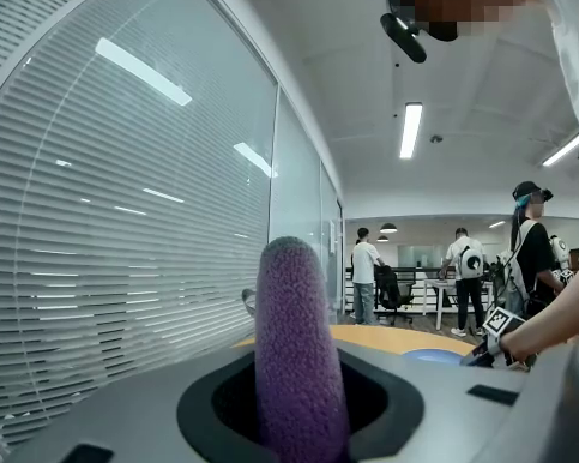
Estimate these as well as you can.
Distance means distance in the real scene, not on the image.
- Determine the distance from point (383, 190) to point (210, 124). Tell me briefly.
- Close to 4.0 metres.
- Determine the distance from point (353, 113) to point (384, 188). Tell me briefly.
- Close to 1.8 metres.
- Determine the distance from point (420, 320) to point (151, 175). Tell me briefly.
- Close to 4.0 metres.
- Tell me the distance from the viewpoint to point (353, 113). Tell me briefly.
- Roughly 2.8 metres from the viewpoint.
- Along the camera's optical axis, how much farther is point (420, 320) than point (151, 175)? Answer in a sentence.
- Depth difference is 2.2 metres.
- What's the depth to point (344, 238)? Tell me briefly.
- 4.0 metres.
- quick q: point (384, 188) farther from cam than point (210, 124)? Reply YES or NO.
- YES.
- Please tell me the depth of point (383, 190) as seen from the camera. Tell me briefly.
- Approximately 3.8 metres.
